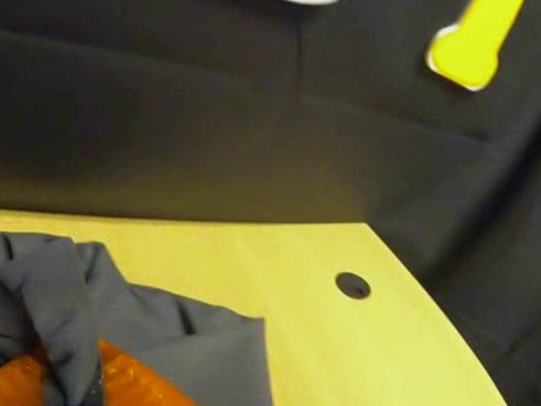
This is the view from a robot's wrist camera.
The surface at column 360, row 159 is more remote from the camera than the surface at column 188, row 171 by 0.09 m.
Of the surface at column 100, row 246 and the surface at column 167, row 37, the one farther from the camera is the surface at column 100, row 246.
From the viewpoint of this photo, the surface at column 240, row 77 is 0.35 m away.
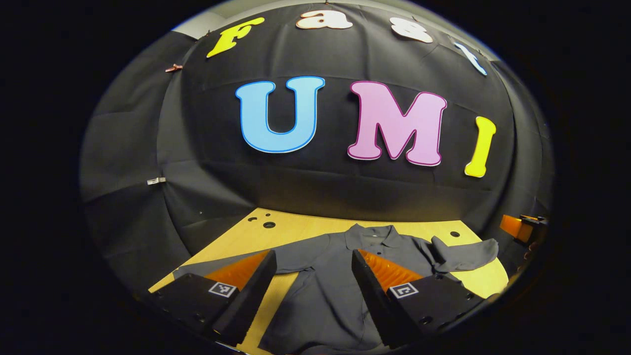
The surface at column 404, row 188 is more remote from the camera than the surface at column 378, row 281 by 0.46 m.
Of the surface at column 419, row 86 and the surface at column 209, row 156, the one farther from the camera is the surface at column 209, row 156.
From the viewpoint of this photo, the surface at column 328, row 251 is 0.46 m away.
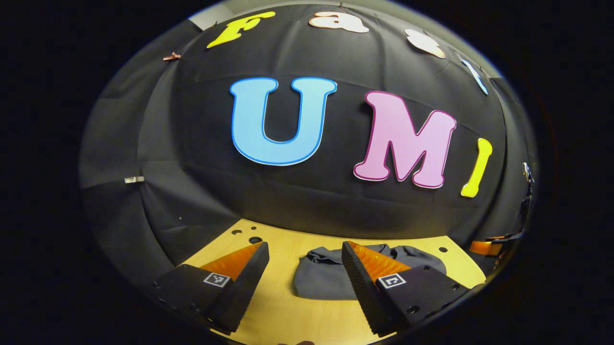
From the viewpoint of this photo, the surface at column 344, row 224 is 0.55 m away.
